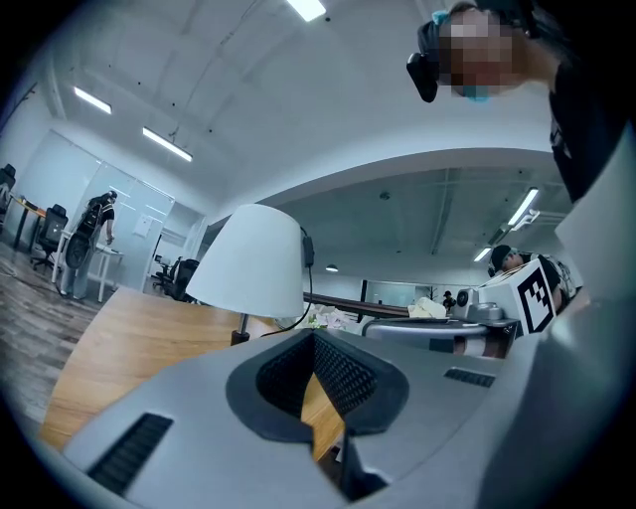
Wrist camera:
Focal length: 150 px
measured depth of pixel <247, 169> (meters): 3.1
closer: pixel <331, 280> or pixel <235, 194>: pixel <235, 194>
depth at pixel <217, 141> (meters): 2.4
